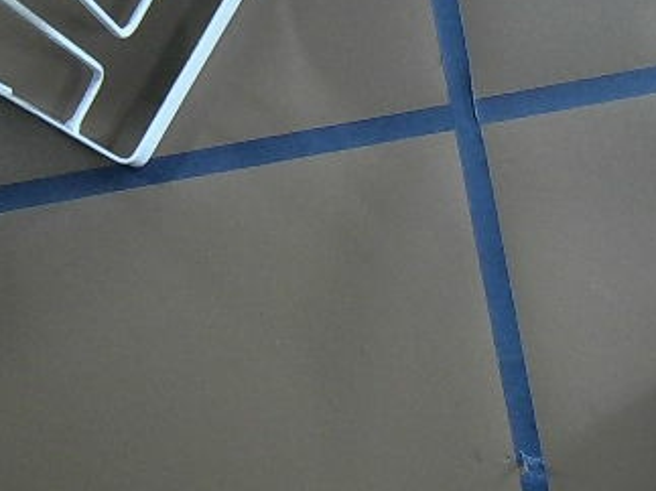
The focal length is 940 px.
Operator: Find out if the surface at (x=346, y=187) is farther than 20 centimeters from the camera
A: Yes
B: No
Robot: A
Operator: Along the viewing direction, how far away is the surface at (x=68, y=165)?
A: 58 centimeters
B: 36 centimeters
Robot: B
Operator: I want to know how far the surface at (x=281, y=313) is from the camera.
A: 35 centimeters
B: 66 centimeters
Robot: A
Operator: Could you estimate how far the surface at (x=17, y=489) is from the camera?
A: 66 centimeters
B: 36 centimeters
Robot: B
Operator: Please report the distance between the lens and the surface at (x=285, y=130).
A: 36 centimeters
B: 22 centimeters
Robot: A
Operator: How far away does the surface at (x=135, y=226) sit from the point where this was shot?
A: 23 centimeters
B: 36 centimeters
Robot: B
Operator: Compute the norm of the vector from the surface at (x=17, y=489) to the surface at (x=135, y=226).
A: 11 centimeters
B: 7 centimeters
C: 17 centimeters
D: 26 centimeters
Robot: A
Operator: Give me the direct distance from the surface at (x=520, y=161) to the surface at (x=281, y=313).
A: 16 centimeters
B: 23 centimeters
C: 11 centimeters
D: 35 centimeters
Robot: C
